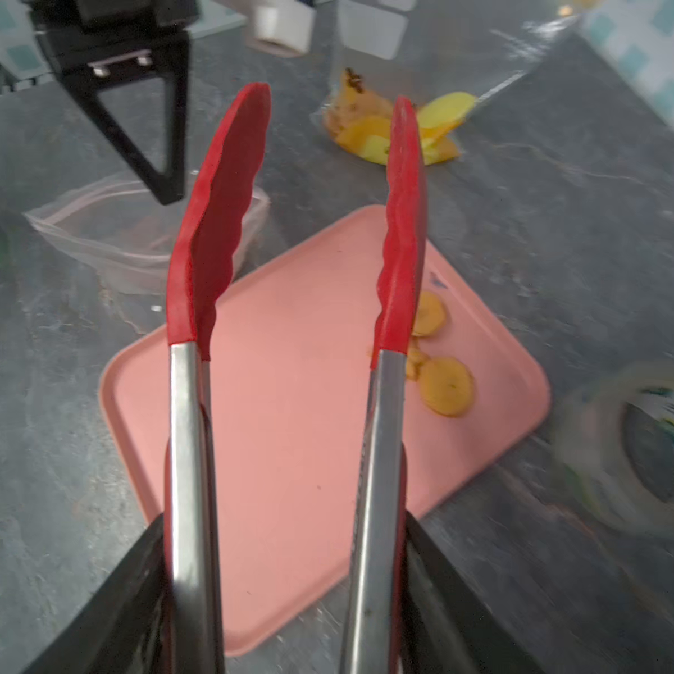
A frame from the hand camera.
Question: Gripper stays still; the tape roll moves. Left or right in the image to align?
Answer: Left.

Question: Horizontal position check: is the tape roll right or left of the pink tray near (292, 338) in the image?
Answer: Right.

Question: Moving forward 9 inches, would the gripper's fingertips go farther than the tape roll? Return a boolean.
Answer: True

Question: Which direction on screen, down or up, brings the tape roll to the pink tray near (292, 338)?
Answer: Up.

